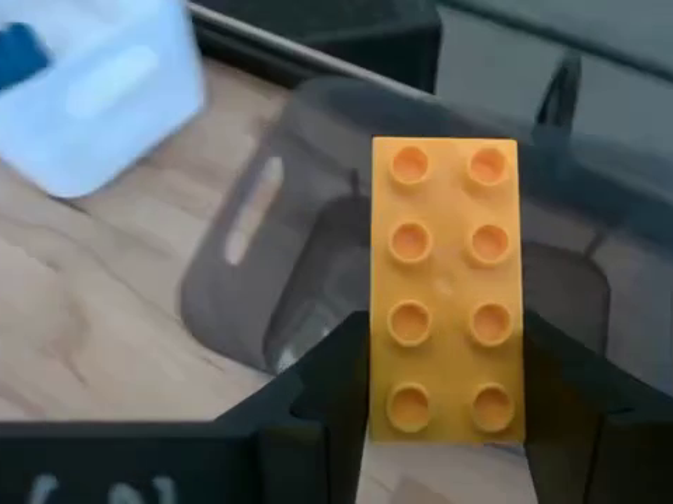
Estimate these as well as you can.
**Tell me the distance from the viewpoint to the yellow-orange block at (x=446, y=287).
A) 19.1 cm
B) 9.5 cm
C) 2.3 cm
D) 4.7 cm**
B) 9.5 cm

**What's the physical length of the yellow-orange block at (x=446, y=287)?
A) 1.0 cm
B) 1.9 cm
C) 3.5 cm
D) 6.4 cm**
D) 6.4 cm

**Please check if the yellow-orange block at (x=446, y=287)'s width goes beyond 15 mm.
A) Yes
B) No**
A) Yes

